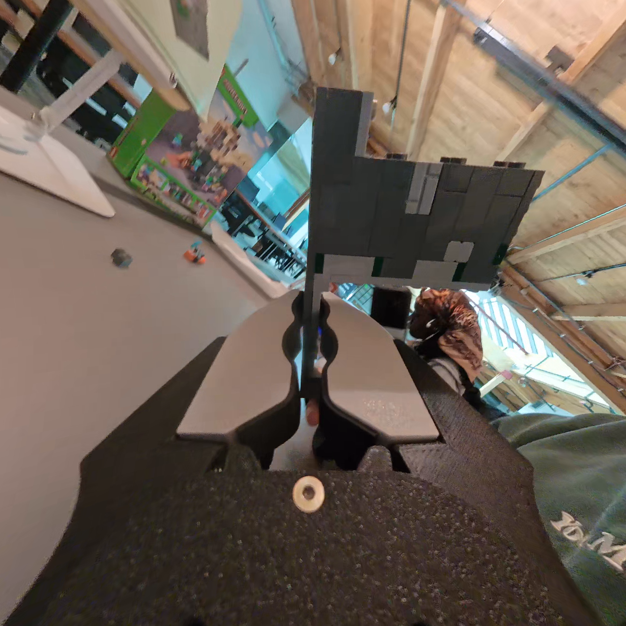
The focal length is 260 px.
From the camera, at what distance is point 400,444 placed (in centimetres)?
6.2

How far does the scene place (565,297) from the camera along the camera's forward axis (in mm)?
4178

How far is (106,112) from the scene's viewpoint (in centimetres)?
173.9

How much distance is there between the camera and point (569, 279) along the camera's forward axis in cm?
382.7

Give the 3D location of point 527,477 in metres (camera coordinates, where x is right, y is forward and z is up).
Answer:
(0.155, 0.190, -0.119)

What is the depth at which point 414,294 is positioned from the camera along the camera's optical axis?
183.8 cm

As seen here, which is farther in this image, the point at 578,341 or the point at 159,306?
the point at 578,341

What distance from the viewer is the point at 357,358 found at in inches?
3.39

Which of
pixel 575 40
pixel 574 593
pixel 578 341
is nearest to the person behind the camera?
pixel 574 593

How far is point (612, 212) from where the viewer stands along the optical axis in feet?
8.84

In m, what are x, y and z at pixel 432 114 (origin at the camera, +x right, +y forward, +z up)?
(1.681, 3.684, 2.783)

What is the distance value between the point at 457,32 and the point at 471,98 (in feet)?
2.20

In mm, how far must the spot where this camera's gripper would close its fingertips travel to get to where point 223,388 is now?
79

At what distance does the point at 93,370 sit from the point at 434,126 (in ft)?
16.33

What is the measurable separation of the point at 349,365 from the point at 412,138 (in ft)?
16.35

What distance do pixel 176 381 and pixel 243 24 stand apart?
6.18m

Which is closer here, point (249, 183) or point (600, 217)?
point (600, 217)

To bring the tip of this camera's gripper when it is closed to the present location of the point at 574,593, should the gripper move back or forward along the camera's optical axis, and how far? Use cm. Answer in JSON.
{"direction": "back", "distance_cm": 10.2}

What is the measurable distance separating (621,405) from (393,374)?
20.654 feet

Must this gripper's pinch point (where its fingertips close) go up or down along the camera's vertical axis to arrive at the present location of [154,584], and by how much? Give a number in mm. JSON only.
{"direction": "down", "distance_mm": 49}

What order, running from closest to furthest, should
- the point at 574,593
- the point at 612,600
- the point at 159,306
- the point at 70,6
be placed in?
the point at 574,593 → the point at 612,600 → the point at 159,306 → the point at 70,6

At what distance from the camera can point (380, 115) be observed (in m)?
4.67

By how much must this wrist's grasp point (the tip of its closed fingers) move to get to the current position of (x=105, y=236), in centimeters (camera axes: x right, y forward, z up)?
(-22.6, 14.5, 7.5)

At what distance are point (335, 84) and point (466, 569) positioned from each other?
641.5cm

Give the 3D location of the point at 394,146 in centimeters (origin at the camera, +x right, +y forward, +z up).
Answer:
(153.1, 492.4, 312.7)

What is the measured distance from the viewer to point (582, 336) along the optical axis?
4.23 meters

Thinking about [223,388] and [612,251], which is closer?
[223,388]
